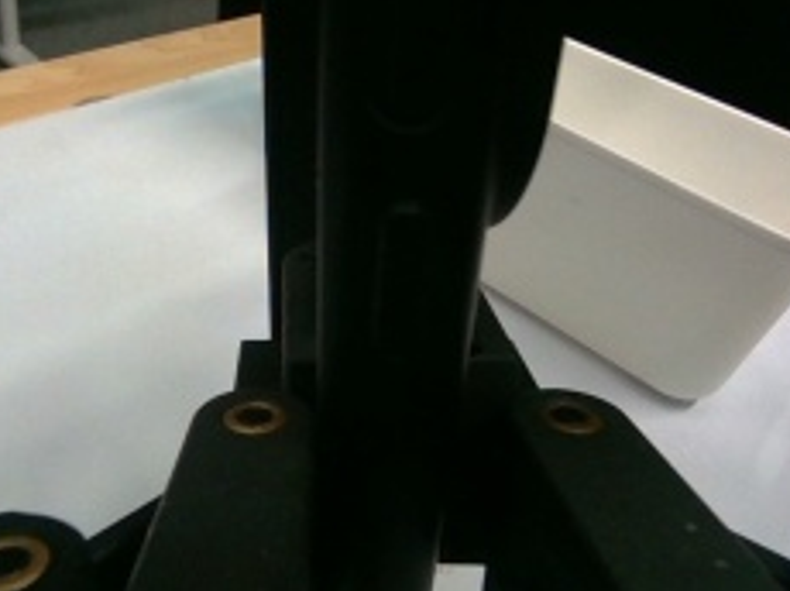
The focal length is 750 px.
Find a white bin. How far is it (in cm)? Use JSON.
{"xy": [681, 221], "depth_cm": 27.9}
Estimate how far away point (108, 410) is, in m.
0.273
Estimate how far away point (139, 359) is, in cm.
29.5
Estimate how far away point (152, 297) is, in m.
0.324
